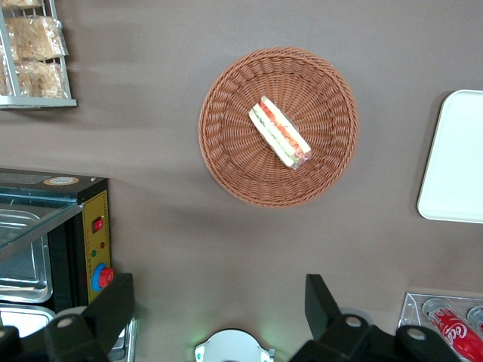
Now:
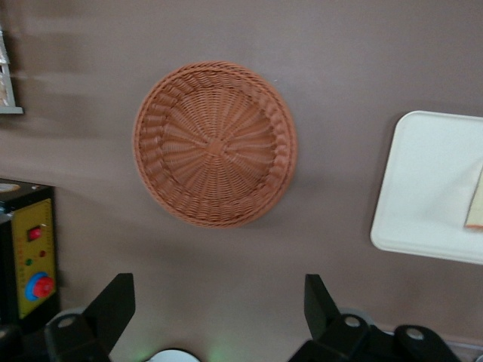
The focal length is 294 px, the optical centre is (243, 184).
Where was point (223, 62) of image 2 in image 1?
[290, 48]
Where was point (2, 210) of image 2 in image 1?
[75, 201]
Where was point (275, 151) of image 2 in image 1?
[333, 133]
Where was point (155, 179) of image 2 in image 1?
[219, 164]
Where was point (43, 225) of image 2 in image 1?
[102, 216]
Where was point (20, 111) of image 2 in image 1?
[74, 103]
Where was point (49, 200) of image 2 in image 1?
[105, 191]
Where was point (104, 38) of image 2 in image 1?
[162, 27]
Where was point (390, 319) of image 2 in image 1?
[431, 283]
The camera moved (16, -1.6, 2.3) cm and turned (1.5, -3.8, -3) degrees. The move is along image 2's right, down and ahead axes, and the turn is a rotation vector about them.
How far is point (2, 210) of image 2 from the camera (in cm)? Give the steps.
In image 1: (75, 201)
Lens distortion: small
Without the rotation = (75, 201) rotated by (-1.5, 3.8, 3) degrees = (99, 200)
Disparity in x = 99 - 2 = 97 px
Pixels from centre = 99 - 243 = -144 px
Depth = (focal length × move right - pixels from centre × move ahead) / disparity = (294 × 16 - (-144) × 2.3) / 97 = (4704 - (-331.2)) / 97 = 5035.2 / 97 = 51.9 cm
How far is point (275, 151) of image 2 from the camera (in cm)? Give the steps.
In image 1: (333, 133)
Lens distortion: small
Without the rotation = (333, 133) rotated by (-1.5, 3.8, 3) degrees = (357, 145)
Disparity in x = 357 - 275 = 82 px
Pixels from centre = 357 - 243 = 114 px
Depth = (focal length × move right - pixels from centre × move ahead) / disparity = (294 × 16 - 114 × 2.3) / 82 = (4704 - 262.2) / 82 = 4441.8 / 82 = 54.2 cm
